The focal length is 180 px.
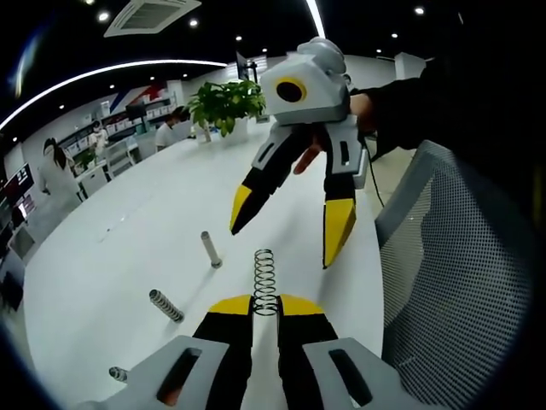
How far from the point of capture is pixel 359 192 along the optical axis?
360mm

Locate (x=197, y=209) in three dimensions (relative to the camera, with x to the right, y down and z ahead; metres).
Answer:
(-0.154, -0.005, 0.367)

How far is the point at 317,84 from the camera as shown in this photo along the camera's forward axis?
115 millimetres

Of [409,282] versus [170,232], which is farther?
[170,232]

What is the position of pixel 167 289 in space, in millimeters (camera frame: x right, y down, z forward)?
(-141, 108, 206)

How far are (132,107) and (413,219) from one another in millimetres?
4529

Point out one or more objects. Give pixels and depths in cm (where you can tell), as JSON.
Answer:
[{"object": "loose spring", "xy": [265, 278]}, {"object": "bare metal pin", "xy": [210, 250], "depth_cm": 22.2}]

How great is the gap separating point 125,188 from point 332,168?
78.2 centimetres

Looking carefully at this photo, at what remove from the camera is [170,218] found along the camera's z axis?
1.155 ft

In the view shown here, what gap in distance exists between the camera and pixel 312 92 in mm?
124

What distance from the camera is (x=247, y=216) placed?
0.178 metres

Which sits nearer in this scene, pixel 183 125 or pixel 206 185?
pixel 206 185

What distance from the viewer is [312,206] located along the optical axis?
0.335m

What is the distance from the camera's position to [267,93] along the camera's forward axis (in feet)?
0.465

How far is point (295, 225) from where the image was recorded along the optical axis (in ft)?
0.966

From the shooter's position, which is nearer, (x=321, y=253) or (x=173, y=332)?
(x=173, y=332)

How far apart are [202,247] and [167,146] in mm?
1668

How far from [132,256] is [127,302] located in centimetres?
10.4
